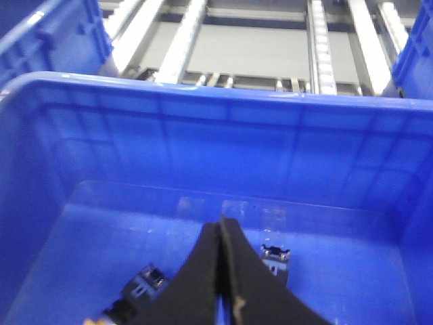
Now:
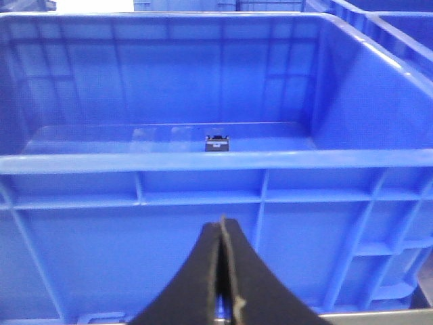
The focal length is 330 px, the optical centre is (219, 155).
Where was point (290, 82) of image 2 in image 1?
[385, 176]
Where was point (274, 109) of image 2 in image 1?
[355, 197]
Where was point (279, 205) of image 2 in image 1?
out of view
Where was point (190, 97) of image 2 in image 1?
[249, 175]
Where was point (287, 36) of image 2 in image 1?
[394, 131]
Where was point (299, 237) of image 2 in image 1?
out of view
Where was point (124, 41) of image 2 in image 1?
[172, 117]
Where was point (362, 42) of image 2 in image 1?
out of view
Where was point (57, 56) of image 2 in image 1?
[94, 123]
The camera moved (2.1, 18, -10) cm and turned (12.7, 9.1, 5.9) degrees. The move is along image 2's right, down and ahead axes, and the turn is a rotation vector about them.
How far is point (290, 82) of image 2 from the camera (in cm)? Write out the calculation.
Same point in image 1: (385, 176)
Lens distortion: small
Without the rotation = (385, 176) rotated by (-12.7, -9.1, -5.9) degrees = (333, 234)
Shift in y = 234 − 82 = 152 px
Pixels from centre = 234 − 155 = 79 px
Depth = (focal length × move down − pixels from centre × move ahead) ÷ shift = (330 × 18 − 79 × (-10)) ÷ 152 = (5940 − (-790)) ÷ 152 = 6730 ÷ 152 = 44.3 cm
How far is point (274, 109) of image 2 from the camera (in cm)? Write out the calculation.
Same point in image 1: (355, 197)
Lens distortion: small
Without the rotation = (355, 197) rotated by (-12.7, -9.1, -5.9) degrees = (309, 259)
Shift in y = 259 − 109 = 150 px
Pixels from centre = 259 − 155 = 104 px
Depth = (focal length × move down − pixels from centre × move ahead) ÷ shift = (330 × 18 − 104 × (-10)) ÷ 150 = (5940 − (-1040)) ÷ 150 = 6980 ÷ 150 = 46.5 cm
